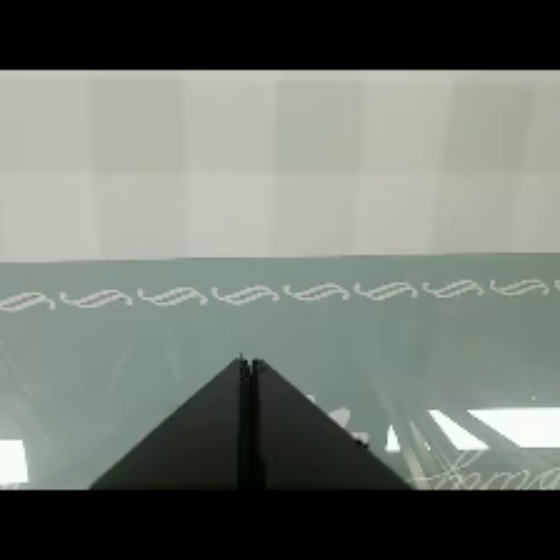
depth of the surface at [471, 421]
approximately 33.8 cm
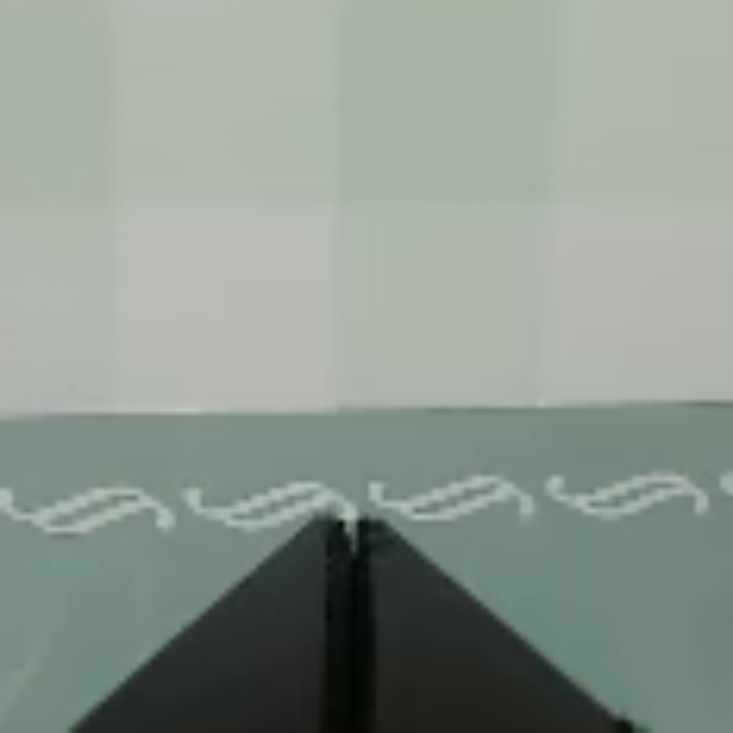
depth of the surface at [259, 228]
approximately 27.8 cm
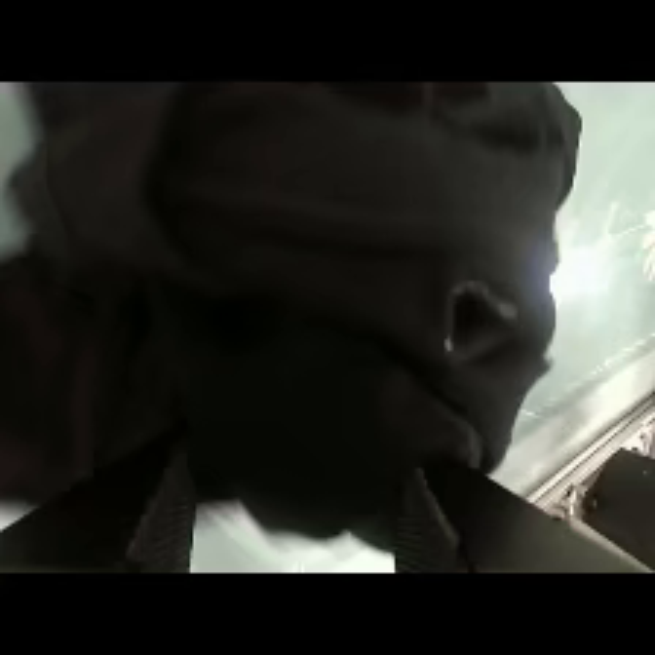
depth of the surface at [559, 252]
approximately 47.2 cm
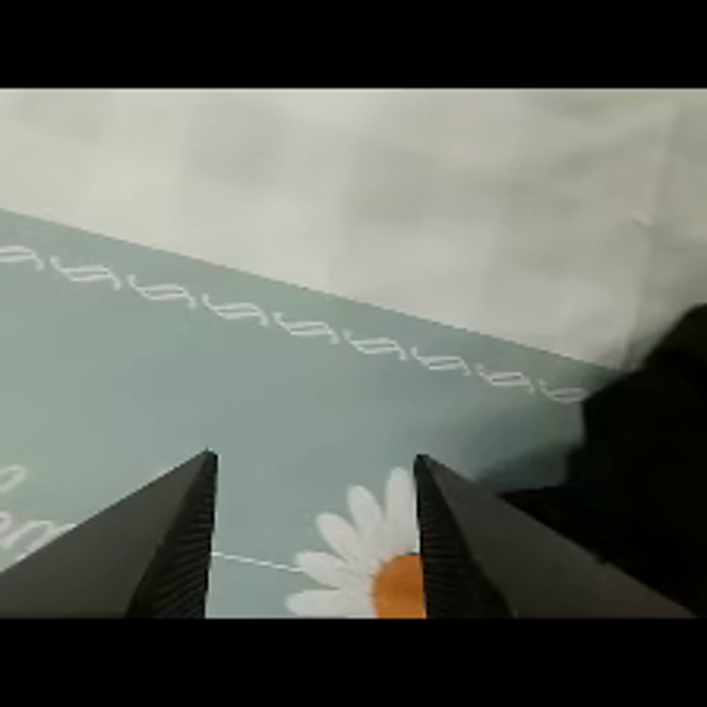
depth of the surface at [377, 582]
approximately 37.3 cm
